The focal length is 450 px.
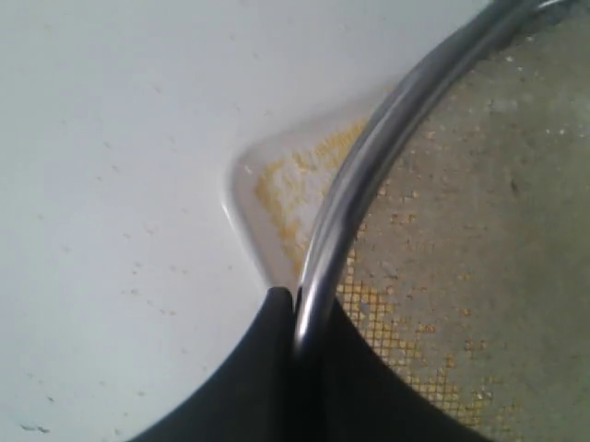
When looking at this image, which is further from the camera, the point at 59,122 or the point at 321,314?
the point at 59,122

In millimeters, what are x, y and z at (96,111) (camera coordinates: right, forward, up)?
(-103, 239, 46)

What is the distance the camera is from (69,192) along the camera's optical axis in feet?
0.777

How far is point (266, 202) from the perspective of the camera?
0.797 ft

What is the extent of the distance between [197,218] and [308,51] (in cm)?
10.9

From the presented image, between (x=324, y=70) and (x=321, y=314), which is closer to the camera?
(x=321, y=314)

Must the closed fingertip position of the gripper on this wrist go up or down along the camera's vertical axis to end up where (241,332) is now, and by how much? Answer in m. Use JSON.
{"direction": "down", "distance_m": 0.039}

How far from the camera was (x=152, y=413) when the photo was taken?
238 mm

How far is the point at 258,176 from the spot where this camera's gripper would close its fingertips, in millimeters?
132

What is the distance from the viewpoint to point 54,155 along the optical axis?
23.7 centimetres

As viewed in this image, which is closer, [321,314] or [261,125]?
[321,314]

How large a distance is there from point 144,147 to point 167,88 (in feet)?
0.110

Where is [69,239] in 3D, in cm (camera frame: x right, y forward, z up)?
(-11.6, 23.6, -2.0)

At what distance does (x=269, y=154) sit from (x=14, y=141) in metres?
0.131

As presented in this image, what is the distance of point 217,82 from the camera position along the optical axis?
0.801 feet

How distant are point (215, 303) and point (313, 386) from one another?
0.162 metres

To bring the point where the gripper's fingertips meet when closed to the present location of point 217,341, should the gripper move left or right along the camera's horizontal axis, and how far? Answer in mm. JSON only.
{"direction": "left", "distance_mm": 42}

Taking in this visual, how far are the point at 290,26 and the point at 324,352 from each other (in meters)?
0.205

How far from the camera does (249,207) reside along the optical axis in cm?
24.1

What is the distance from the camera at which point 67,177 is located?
237 mm

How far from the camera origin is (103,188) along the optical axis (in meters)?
0.238

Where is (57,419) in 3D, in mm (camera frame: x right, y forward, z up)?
(-121, 234, -112)

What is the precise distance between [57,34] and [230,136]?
0.103 meters

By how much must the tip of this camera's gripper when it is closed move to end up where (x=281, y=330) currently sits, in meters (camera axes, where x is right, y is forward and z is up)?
(-0.004, -0.028, 0.006)

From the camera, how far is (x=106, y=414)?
236 millimetres
